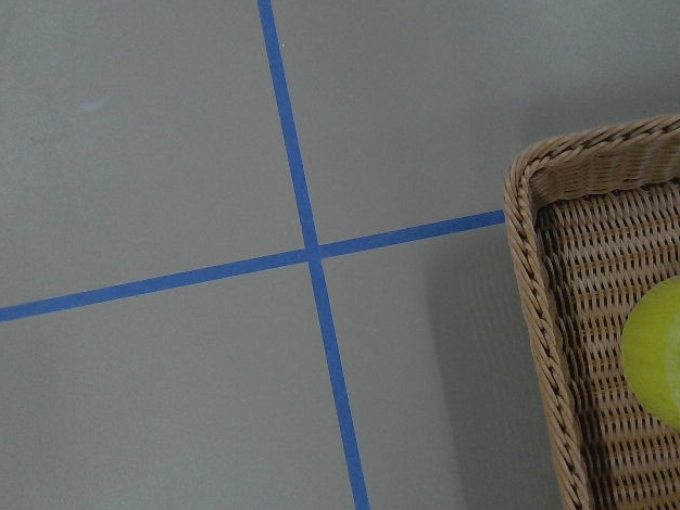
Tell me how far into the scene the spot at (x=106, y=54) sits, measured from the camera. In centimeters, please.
Close to 39.5 cm.
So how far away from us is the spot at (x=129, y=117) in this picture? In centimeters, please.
I'd say 39.1 cm.
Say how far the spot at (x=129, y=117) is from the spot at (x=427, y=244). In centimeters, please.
It comes to 25.0 cm.
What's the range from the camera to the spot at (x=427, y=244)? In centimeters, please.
It's roughly 37.8 cm from the lens.
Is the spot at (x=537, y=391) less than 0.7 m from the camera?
yes
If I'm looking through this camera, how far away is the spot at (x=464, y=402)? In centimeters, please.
Maybe 36.8 cm.
